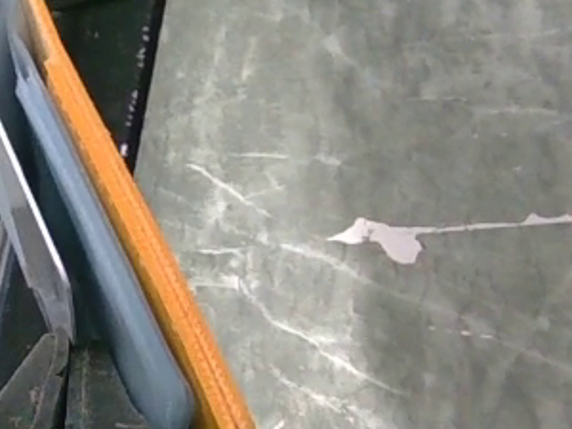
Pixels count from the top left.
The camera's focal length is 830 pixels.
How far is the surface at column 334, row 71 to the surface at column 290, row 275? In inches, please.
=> 3.3 inches.
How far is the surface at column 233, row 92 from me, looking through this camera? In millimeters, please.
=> 364 millimeters.
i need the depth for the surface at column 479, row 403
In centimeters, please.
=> 26.6 centimeters.
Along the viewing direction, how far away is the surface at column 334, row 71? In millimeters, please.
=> 341 millimeters.
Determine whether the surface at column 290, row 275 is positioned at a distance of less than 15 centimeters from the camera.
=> No.
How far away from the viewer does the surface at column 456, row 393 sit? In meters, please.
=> 0.270 meters.
